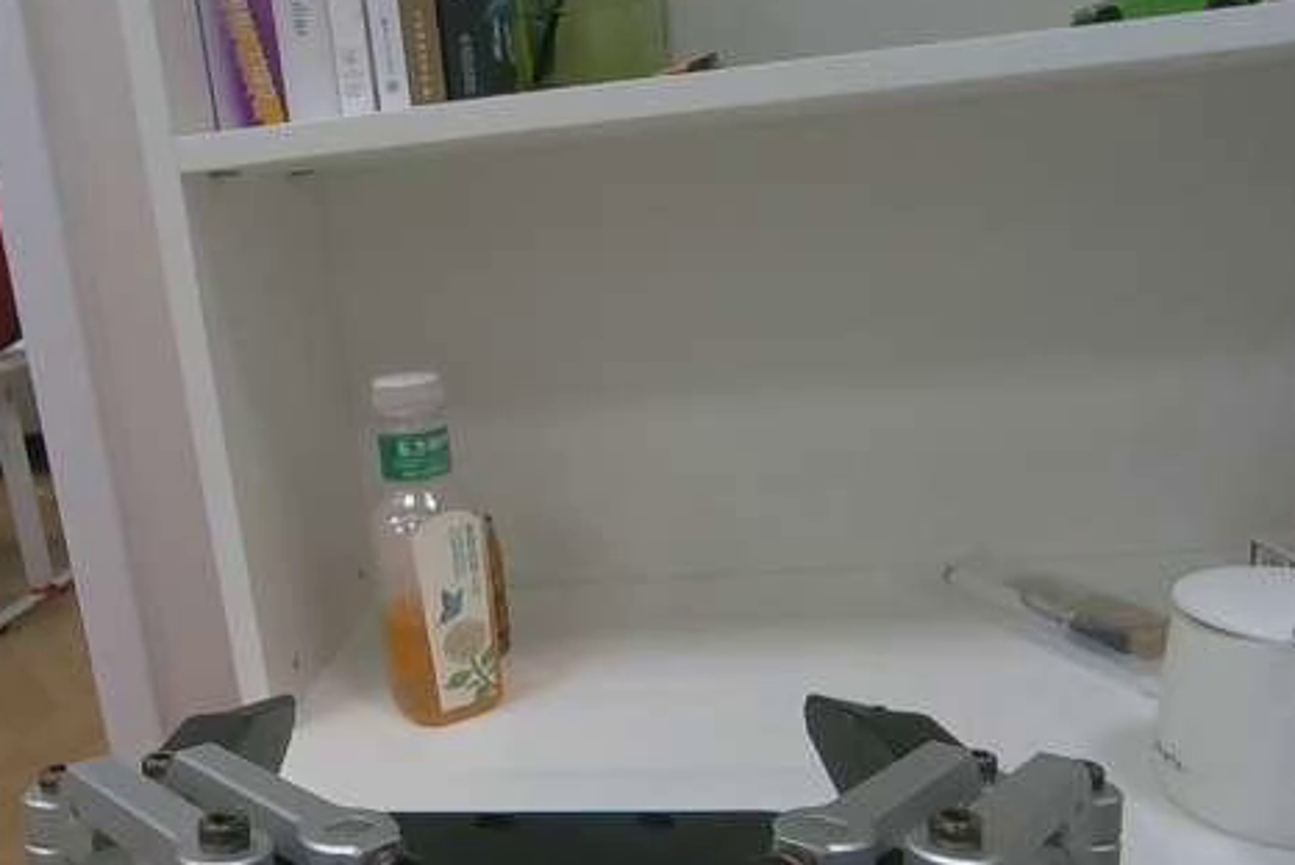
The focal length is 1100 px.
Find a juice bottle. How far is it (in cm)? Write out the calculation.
Pixel: (432, 546)
Opposite edges: (420, 374), (451, 720)
Span in pixels = sqrt((451 - 420)**2 + (720 - 374)**2) = 347 px
Actual span ~ 20.2 cm
Distance = focal length * actual span / span in pixels = 1100 * 20.2 / 347 = 64.0 cm
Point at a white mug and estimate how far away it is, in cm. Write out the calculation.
Pixel: (1265, 749)
Opposite edges: (1267, 568), (1267, 841)
Span in pixels = 841 - 568 = 273 px
Actual span ~ 11.8 cm
Distance = focal length * actual span / span in pixels = 1100 * 11.8 / 273 = 47.5 cm
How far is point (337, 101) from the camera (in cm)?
60.2
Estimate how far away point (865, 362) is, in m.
0.773
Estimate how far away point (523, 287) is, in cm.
79.5
